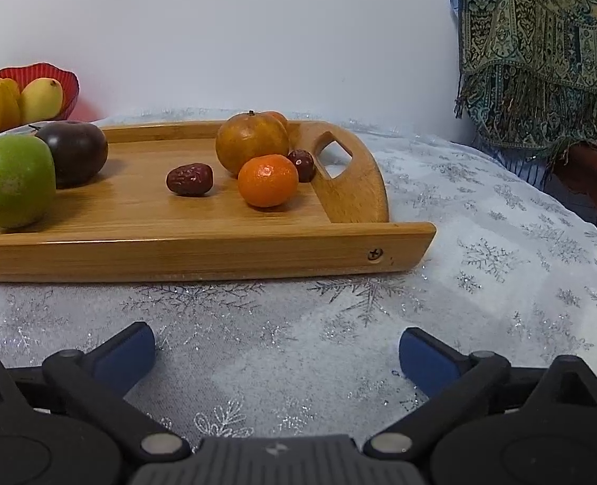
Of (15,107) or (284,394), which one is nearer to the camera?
(284,394)

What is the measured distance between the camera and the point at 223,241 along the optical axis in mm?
169

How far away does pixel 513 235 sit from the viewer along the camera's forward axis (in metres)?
0.253

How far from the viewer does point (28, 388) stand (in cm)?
7.0

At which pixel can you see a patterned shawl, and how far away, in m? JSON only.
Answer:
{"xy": [562, 21], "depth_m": 0.528}

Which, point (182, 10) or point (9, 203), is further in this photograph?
point (182, 10)

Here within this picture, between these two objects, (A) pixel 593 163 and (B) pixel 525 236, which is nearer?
(B) pixel 525 236

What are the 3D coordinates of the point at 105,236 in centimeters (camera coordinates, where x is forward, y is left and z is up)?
(16.3, 8.7, 0.3)

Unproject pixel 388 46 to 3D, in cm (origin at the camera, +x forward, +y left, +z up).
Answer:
(65.0, -17.0, 36.1)

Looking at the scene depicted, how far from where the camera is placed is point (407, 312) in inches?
6.89

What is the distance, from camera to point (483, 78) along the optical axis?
0.560 meters

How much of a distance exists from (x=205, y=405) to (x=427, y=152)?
0.417 metres

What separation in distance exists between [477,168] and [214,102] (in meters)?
0.475

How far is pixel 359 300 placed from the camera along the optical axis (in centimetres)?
18.1

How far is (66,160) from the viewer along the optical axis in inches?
9.58

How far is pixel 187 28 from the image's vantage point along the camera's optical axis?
60.8 cm

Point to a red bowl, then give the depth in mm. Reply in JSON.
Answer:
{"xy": [18, 97], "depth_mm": 448}

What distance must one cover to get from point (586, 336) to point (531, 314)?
0.036m

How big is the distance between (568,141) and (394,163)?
1.362 ft
